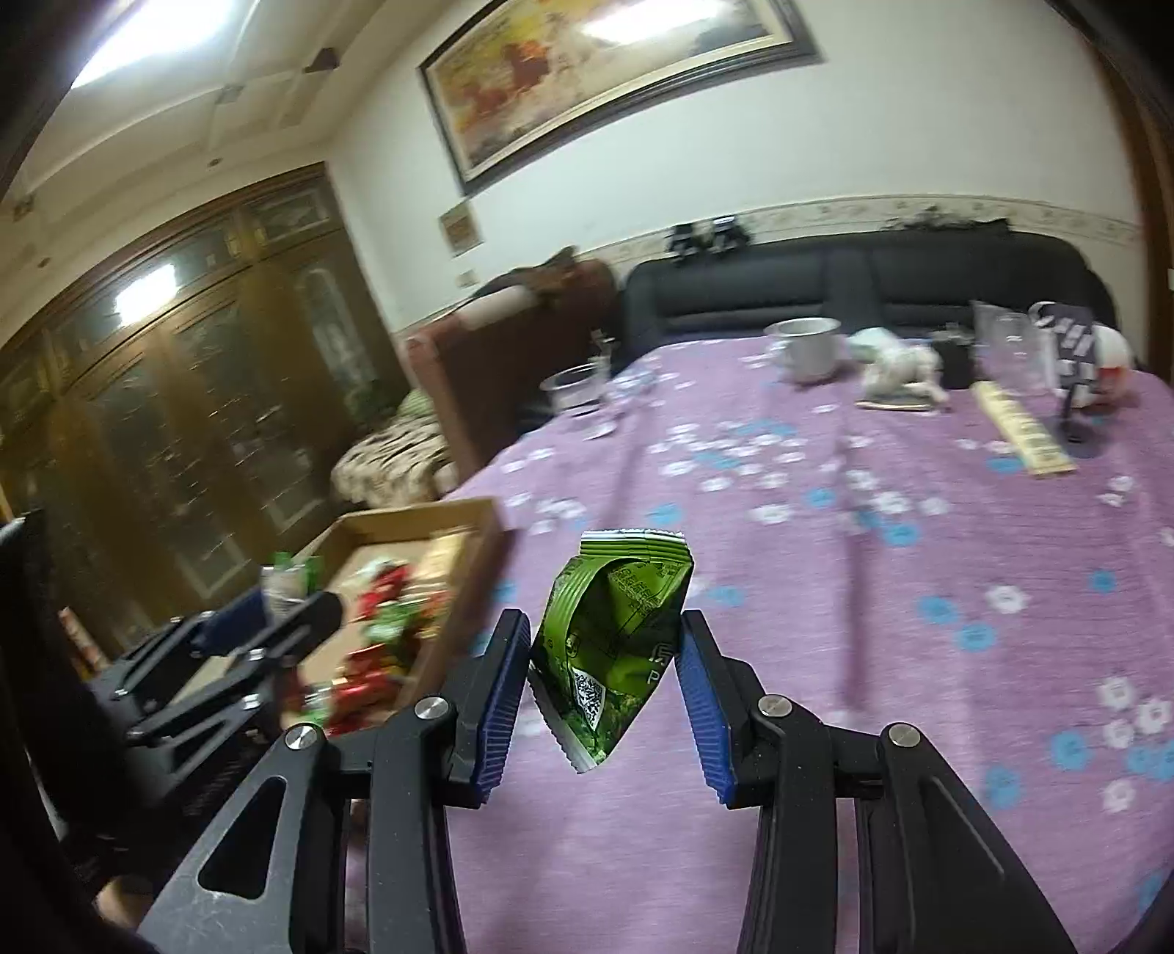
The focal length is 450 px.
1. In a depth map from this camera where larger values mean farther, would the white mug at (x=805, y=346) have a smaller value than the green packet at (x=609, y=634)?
No
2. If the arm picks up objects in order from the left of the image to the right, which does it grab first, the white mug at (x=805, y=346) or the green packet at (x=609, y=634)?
The green packet
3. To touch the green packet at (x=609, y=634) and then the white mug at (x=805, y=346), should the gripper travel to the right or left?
Right
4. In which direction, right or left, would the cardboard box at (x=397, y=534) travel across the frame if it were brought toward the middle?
Right
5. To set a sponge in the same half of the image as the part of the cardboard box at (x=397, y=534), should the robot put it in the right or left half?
Left
